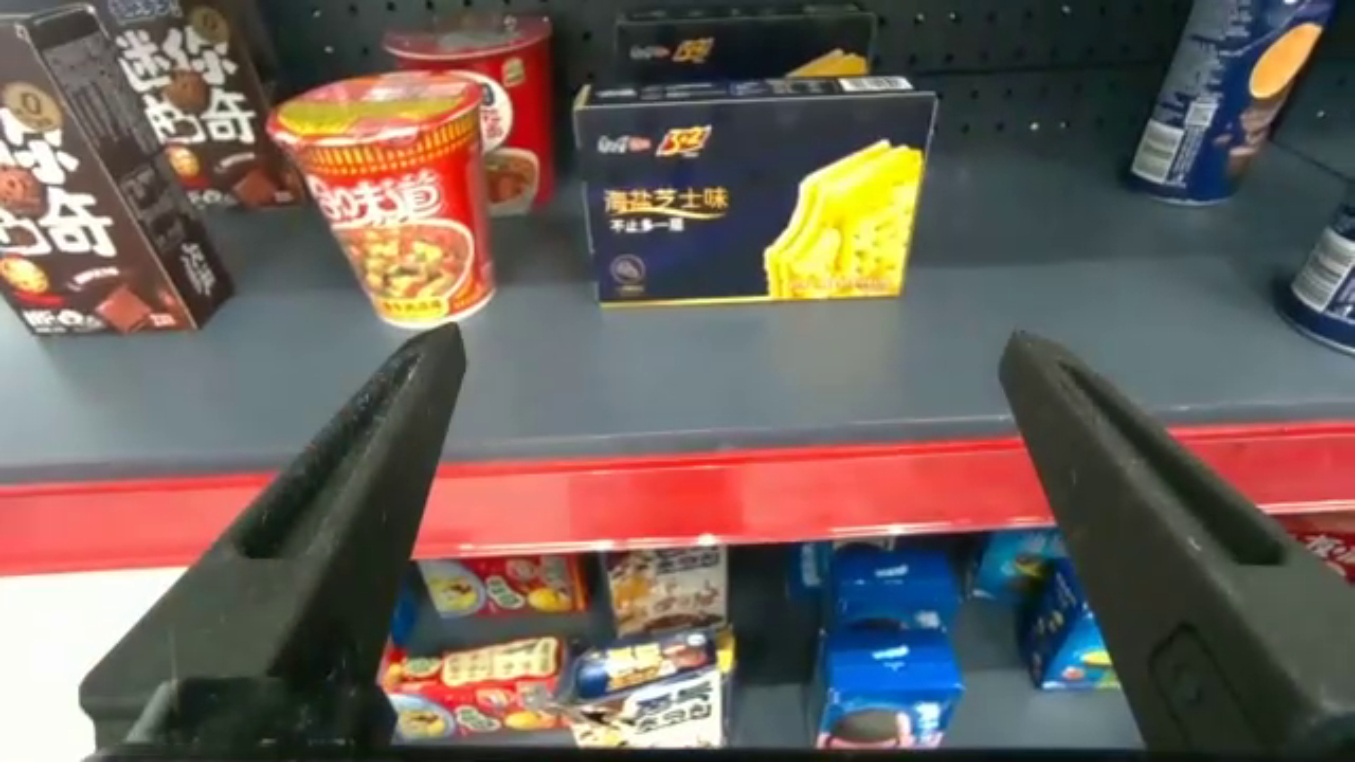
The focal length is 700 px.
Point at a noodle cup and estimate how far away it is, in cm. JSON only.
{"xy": [392, 195], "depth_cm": 30.1}
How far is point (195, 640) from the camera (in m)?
0.067
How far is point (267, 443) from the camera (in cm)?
29.0
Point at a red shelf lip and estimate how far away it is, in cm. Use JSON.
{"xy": [701, 498], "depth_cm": 28.7}
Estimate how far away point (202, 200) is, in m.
0.459
